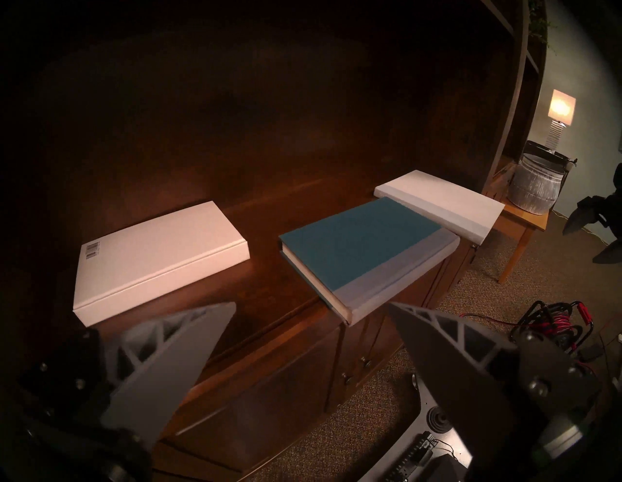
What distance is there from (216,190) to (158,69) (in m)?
0.219

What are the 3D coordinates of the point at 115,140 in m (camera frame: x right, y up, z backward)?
(-0.282, 0.147, -0.292)

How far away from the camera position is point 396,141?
69.8 centimetres

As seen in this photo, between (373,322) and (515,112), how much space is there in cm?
107.9

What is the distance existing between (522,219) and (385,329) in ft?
3.728

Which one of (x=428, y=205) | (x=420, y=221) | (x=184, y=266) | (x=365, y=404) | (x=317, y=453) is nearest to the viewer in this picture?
(x=184, y=266)

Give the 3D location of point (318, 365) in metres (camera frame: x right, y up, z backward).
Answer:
(0.014, -0.205, -0.383)

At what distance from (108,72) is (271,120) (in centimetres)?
27.8

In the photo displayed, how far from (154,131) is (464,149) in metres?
0.672

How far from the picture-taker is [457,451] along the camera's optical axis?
2.004ft

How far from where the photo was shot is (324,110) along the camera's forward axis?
1.637 ft

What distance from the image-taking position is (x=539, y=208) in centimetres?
109.3

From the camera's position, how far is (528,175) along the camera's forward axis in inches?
41.92

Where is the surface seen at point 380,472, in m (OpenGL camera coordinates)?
(0.214, -0.706, -0.593)

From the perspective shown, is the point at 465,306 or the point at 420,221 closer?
the point at 420,221

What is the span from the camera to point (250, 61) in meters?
0.354

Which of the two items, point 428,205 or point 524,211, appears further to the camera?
point 524,211

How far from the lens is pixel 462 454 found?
59.8cm

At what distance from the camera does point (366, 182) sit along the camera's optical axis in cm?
58.2

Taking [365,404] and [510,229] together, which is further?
[510,229]

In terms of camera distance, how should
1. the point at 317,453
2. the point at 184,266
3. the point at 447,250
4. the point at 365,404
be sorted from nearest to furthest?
the point at 184,266 → the point at 447,250 → the point at 317,453 → the point at 365,404

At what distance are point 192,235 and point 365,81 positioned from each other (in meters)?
0.519

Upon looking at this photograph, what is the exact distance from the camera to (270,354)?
0.855 ft
